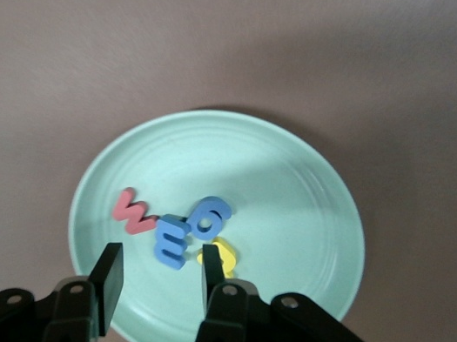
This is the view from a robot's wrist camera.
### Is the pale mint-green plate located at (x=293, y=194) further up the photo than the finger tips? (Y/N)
Y

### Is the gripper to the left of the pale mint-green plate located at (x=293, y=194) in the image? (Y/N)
Y

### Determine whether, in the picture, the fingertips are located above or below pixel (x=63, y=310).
above

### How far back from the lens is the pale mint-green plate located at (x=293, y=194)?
approx. 0.231 m

